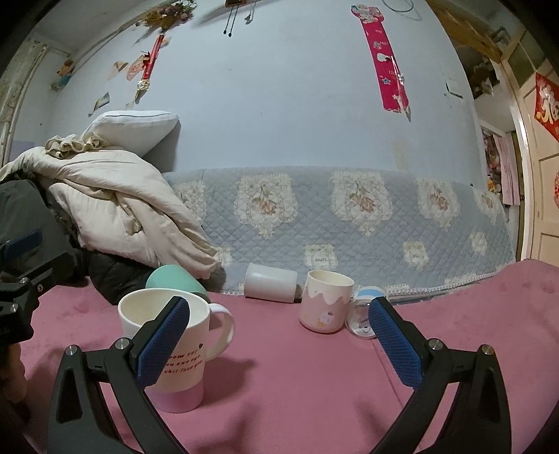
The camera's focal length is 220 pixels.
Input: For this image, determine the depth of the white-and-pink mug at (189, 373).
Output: Looks like 13.2 centimeters.
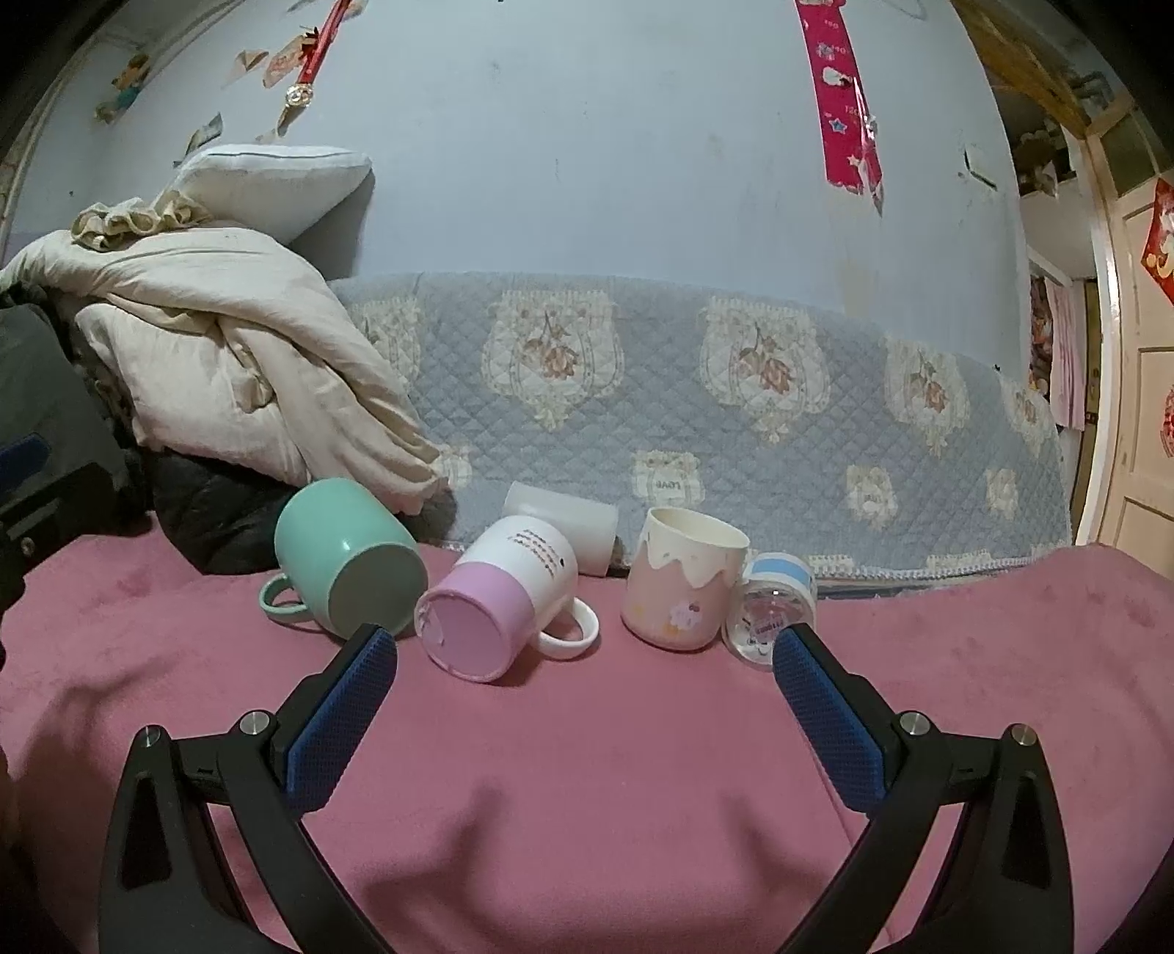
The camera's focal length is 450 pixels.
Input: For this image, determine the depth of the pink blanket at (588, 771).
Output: Looks like 19.3 centimeters.
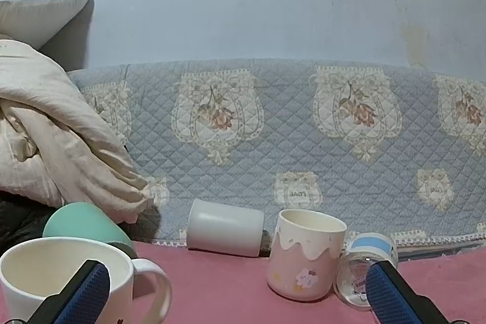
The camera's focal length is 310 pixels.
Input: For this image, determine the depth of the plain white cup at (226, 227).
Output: Looks like 44.0 centimeters.
